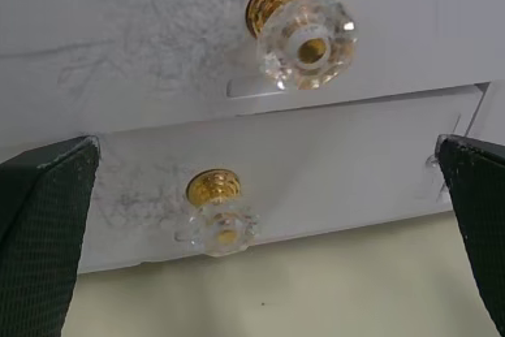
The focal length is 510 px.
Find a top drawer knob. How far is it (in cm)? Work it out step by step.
Position in the image: (303, 29)
Edge pixels: (258, 44), (351, 17)
Span in the image = √((351 − 258)² + (44 − 17)²) = 97 px
True span ≈ 1.7 cm
Depth = focal length × true span ÷ span in the image = 510 × 1.7 ÷ 97 = 8.9 cm
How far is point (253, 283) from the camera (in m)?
0.146
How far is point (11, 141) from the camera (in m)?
0.099
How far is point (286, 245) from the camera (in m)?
0.157
